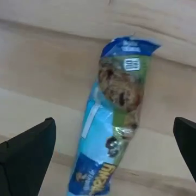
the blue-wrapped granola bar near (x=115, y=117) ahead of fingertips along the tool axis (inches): 0.4
